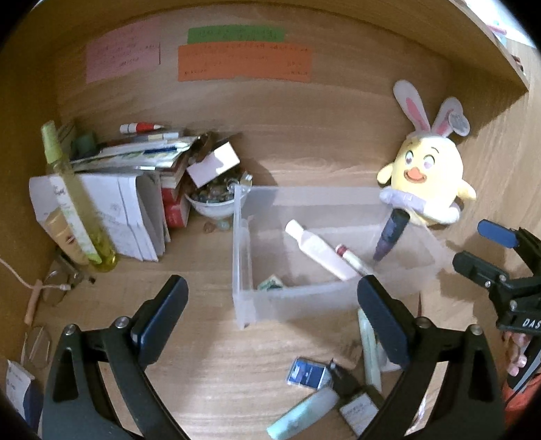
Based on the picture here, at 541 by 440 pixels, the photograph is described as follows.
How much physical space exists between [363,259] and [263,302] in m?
0.190

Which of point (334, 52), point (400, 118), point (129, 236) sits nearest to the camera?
point (129, 236)

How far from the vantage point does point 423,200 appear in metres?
0.288

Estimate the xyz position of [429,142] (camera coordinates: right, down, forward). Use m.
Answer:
(0.280, -0.136, 0.283)

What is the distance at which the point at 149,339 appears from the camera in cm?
6.3

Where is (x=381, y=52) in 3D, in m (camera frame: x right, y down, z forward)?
(0.196, -0.295, 0.255)

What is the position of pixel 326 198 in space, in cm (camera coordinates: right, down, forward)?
(8.1, -3.2, 30.5)

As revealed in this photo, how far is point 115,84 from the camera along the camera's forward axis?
0.230 metres

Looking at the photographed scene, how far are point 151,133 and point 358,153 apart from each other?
379mm

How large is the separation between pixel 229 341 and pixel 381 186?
433mm

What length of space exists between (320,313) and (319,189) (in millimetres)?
166

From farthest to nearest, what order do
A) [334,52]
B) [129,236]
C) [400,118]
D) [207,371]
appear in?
1. [400,118]
2. [334,52]
3. [129,236]
4. [207,371]

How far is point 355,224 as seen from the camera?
1.142ft

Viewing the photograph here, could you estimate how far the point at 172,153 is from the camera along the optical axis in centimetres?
22.6

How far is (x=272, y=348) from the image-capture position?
19.6 cm

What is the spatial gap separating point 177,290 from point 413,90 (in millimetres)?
450

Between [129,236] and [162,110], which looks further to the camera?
[162,110]

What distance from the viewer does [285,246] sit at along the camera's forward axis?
0.310 meters

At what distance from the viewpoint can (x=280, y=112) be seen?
0.323m

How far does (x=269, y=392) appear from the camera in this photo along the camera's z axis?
6.19 inches

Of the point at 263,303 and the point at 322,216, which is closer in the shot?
the point at 263,303

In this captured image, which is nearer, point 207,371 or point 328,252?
point 207,371

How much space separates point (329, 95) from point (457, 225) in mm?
372
